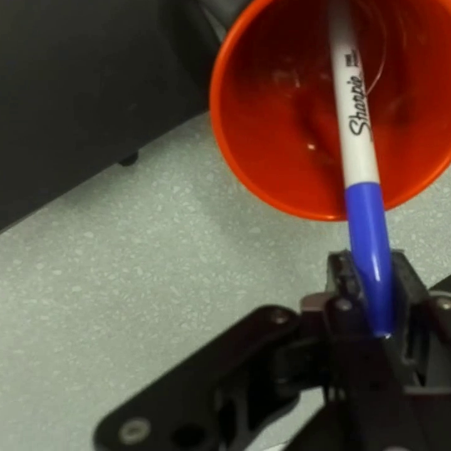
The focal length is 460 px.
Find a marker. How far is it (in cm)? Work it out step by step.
Position in the image: (361, 171)
Endpoints: (343, 169), (376, 165)
Size in pixels = √((376 - 343)² + (169 - 165)²) = 33 px
Real size ≈ 1.2 cm
Distance from the camera = focal length · real size / size in pixels = 460 · 1.2 / 33 = 16.7 cm
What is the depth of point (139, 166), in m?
0.254
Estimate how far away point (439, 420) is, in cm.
8.7
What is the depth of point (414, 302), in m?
0.132
